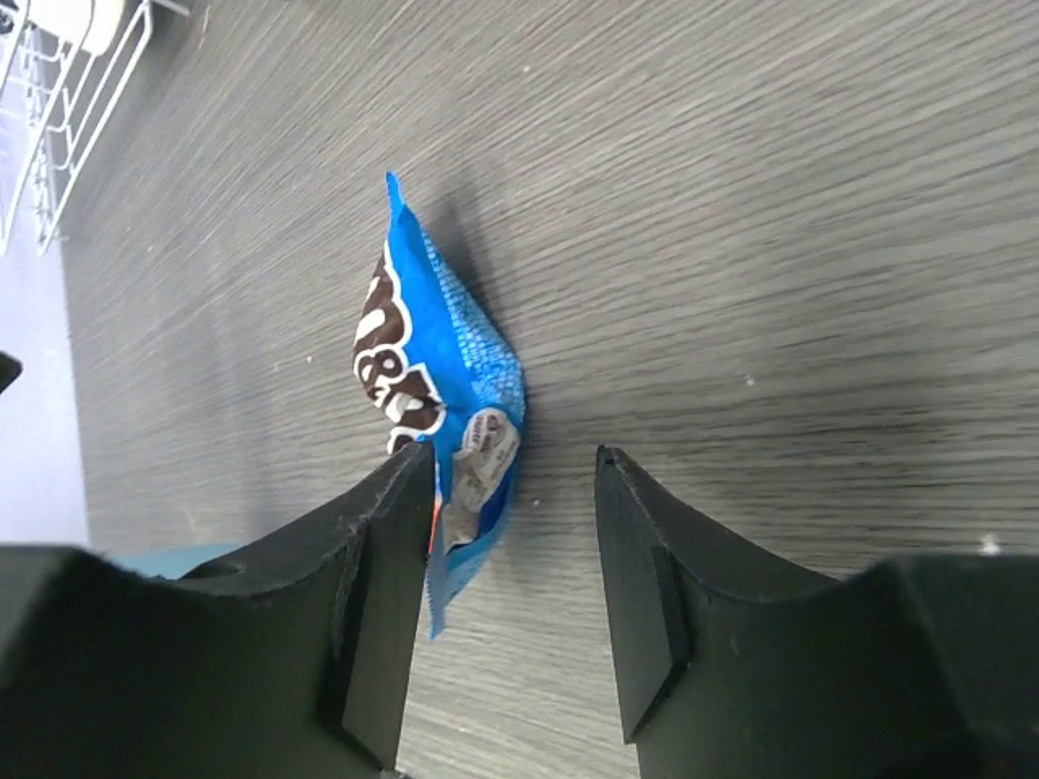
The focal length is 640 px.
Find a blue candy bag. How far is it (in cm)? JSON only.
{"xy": [434, 364], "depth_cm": 17.8}
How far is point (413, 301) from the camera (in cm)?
18.0
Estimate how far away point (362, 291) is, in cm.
24.9
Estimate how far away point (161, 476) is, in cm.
44.9
